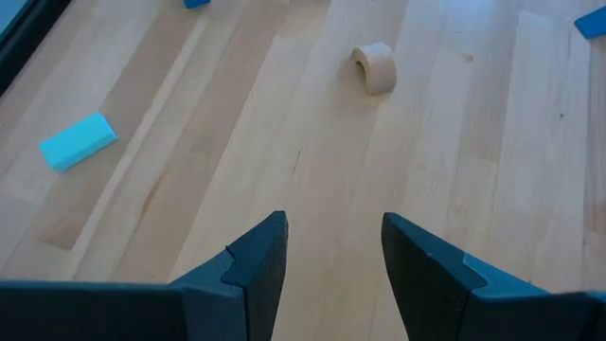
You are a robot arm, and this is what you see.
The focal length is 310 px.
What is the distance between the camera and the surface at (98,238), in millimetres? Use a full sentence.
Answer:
The surface at (98,238) has a depth from the camera of 282 millimetres.
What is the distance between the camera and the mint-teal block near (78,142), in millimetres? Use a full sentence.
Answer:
The mint-teal block near (78,142) has a depth from the camera of 297 millimetres.
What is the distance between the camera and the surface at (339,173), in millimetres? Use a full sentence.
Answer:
The surface at (339,173) has a depth from the camera of 317 millimetres.
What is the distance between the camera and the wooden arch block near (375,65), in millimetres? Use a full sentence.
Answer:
The wooden arch block near (375,65) has a depth from the camera of 331 millimetres.
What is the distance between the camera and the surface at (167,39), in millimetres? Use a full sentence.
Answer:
The surface at (167,39) has a depth from the camera of 356 millimetres.
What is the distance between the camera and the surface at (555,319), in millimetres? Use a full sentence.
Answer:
The surface at (555,319) has a depth from the camera of 39 millimetres.
